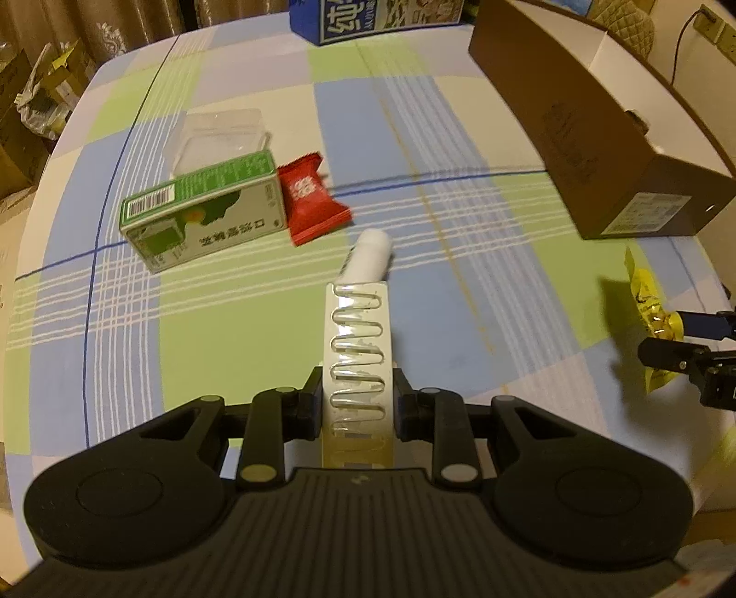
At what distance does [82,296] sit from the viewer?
0.709 feet

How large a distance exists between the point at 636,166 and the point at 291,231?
269 millimetres

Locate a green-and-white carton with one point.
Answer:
(203, 212)

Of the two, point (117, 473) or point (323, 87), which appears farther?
point (323, 87)

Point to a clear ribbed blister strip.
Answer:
(358, 354)

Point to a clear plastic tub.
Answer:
[216, 138]

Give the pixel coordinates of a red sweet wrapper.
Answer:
(311,198)

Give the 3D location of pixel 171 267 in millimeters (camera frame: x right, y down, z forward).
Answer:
(-144, -20, 234)

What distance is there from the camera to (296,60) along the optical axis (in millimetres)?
360

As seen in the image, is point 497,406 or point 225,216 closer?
point 497,406

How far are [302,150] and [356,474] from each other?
0.931ft

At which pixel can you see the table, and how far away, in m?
(258, 318), 0.221 m

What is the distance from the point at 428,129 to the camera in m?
0.309

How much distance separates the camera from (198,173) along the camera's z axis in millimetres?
207

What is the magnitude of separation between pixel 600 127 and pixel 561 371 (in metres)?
0.201

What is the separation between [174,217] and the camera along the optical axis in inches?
7.81

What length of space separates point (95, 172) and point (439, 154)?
359mm

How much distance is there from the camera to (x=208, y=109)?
0.313 m

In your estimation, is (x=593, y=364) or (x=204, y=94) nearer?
(x=593, y=364)

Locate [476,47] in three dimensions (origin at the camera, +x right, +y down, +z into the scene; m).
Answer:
(0.162, -0.342, 0.369)

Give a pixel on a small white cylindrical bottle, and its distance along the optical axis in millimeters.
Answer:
(368, 258), 215 millimeters

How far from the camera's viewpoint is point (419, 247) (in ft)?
0.823

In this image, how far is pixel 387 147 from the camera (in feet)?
0.963
